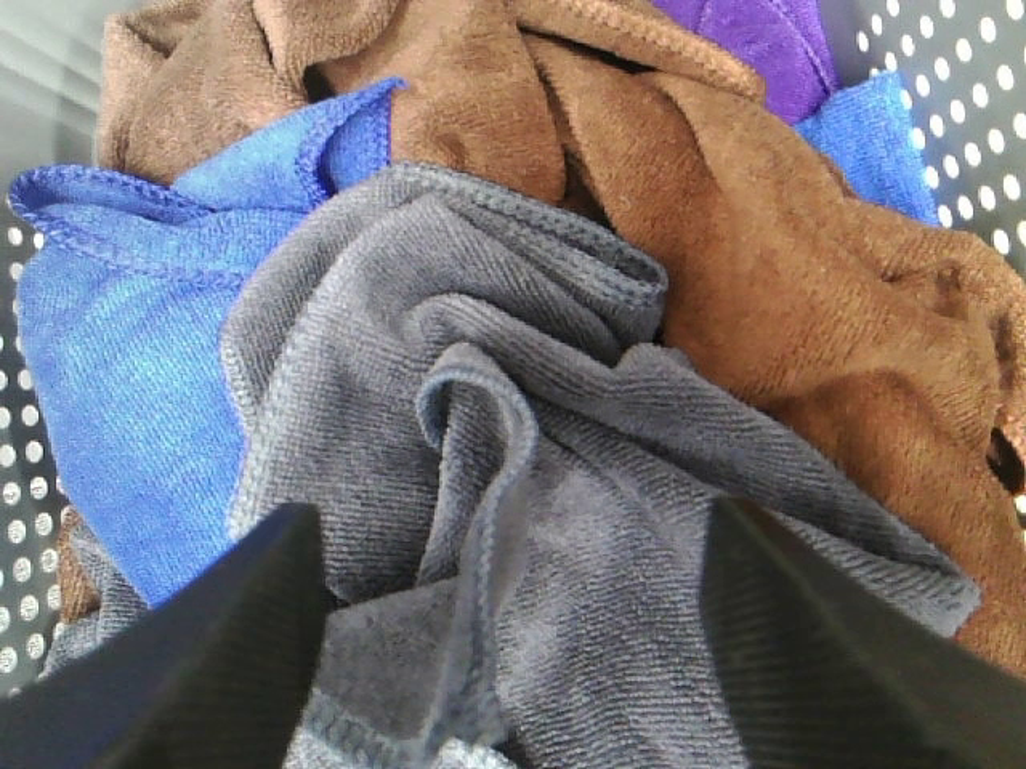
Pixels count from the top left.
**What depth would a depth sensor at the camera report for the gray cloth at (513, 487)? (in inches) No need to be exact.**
5 inches

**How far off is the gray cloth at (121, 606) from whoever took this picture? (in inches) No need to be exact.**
8 inches

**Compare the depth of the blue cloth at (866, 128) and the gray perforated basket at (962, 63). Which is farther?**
the blue cloth

